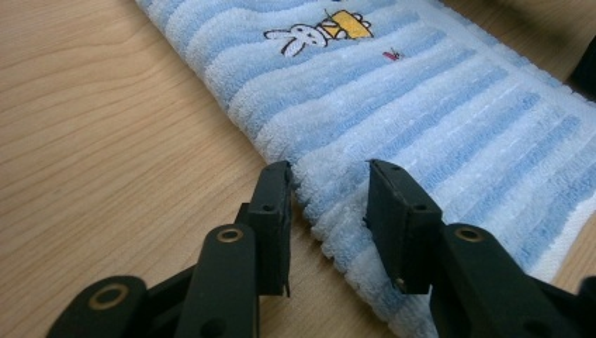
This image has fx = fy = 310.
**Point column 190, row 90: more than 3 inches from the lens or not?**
yes

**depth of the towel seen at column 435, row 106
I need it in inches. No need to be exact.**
5 inches

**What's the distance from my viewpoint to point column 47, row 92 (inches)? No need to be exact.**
5 inches

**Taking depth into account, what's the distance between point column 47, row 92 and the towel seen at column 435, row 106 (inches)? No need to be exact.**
7 inches

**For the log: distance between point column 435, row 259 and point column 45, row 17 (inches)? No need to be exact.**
8 inches

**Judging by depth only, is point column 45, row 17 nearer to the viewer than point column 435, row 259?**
no

